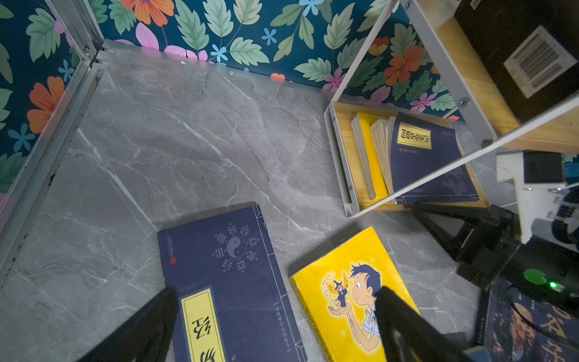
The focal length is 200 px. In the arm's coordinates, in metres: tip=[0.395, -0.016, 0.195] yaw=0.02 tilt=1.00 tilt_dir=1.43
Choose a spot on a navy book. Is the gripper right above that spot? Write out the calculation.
Navy book: at (231, 282)
Spot straight below the gripper: (240, 303)
Offset right in the picture ≈ -0.012 m
Offset up in the picture ≈ 0.020 m
Picture right, in the arm's axes = (cos(yaw), sin(yaw)) = (cos(0.02), sin(0.02)) = (1.000, 0.020)
Picture up, in the arm's axes = (-sin(yaw), cos(yaw)) = (-0.020, 1.000)
Move = offset right × picture right + offset up × picture up = -0.012 × (1.000, 0.020) + 0.020 × (-0.020, 1.000) = (-0.012, 0.020) m
Goal = tip + move = (0.395, -0.016) + (-0.012, 0.020) = (0.383, 0.004) m
Distance to move = √((-0.012)² + 0.020²) = 0.023 m
Lined up (within 0.02 m)? 0.023 ≥ 0.02, so no
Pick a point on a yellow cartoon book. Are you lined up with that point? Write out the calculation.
Yellow cartoon book: at (350, 297)
Spot straight below the gripper: (240, 303)
Offset right in the picture ≈ 0.146 m
Offset up in the picture ≈ 0.004 m
Picture right, in the arm's axes = (cos(yaw), sin(yaw)) = (cos(0.02), sin(0.02)) = (1.000, 0.020)
Picture up, in the arm's axes = (-sin(yaw), cos(yaw)) = (-0.020, 1.000)
Move = offset right × picture right + offset up × picture up = 0.146 × (1.000, 0.020) + 0.004 × (-0.020, 1.000) = (0.146, 0.007) m
Goal = tip + move = (0.395, -0.016) + (0.146, 0.007) = (0.541, -0.009) m
Distance to move = √(0.146² + 0.007²) = 0.146 m
Lined up (within 0.02 m)? 0.146 ≥ 0.02, so no
